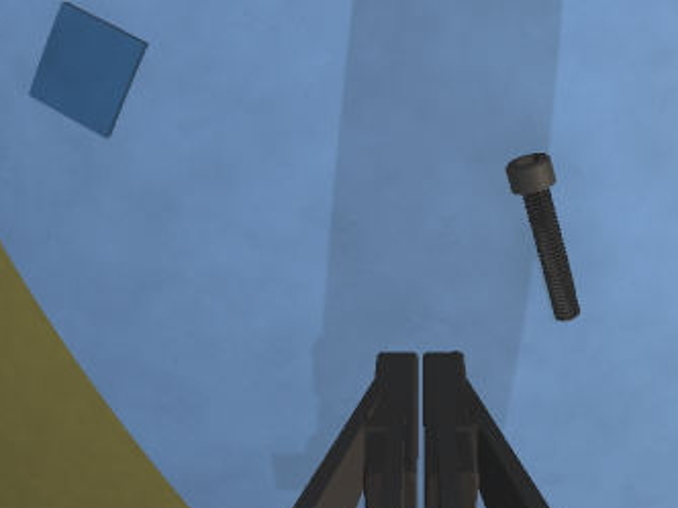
1. The spot at x=411, y=54: more than 80 cm from the lens or not?
a. No
b. Yes
a. No
2. How far back from the lens is the spot at x=566, y=360?
a. 29.4 cm
b. 46.0 cm
c. 72.2 cm
d. 18.8 cm
b. 46.0 cm
3. Tell which is farther away: the bolt located at x=546, y=229 or the spot at x=660, y=453.
a. the bolt located at x=546, y=229
b. the spot at x=660, y=453
b. the spot at x=660, y=453
4. Is the tile located at x=86, y=68 at less than 18 cm from the camera?
a. No
b. Yes
a. No
5. Give me the range from the camera to the spot at x=578, y=3.
a. 20.2 cm
b. 36.3 cm
b. 36.3 cm
6. What's the range from the camera to the spot at x=446, y=219?
a. 43.0 cm
b. 76.9 cm
c. 137.7 cm
a. 43.0 cm
